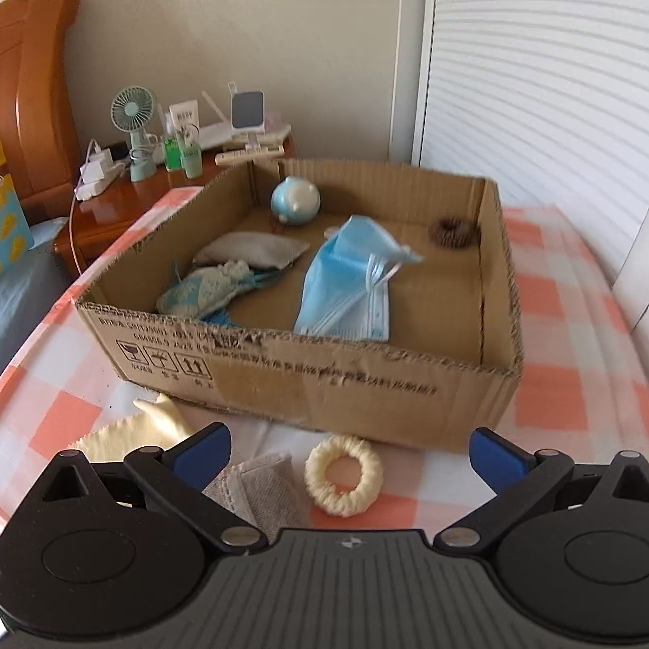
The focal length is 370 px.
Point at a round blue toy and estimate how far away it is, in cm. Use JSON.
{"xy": [295, 199], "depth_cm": 31.8}
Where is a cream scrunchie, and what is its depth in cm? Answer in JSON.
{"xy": [345, 505], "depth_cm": 17.4}
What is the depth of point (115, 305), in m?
0.214
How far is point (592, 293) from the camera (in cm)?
30.7
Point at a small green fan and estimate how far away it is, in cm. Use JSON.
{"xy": [135, 102], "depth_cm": 53.6}
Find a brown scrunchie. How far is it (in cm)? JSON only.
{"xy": [448, 233], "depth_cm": 31.9}
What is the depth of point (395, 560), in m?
0.056
